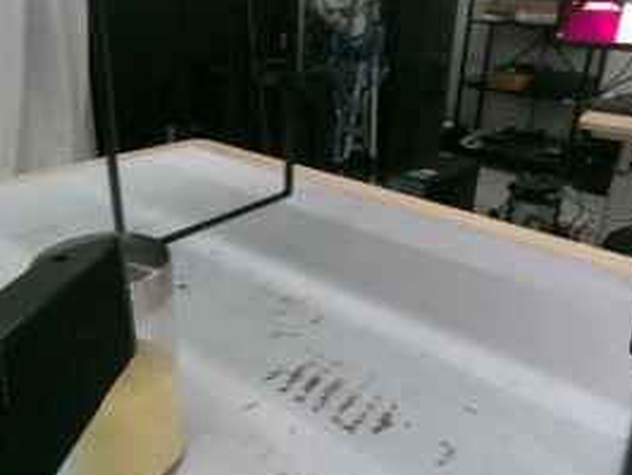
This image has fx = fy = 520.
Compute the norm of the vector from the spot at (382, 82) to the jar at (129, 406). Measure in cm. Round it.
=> About 250 cm.
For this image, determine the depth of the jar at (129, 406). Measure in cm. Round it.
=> 20 cm or so.
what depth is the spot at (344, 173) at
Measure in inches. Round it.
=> 104 in or so.
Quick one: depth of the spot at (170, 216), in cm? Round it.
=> The depth is 49 cm.
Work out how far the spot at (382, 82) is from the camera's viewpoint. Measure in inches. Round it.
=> It's roughly 99 in from the lens.
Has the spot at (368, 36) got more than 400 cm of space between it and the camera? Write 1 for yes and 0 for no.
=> 0
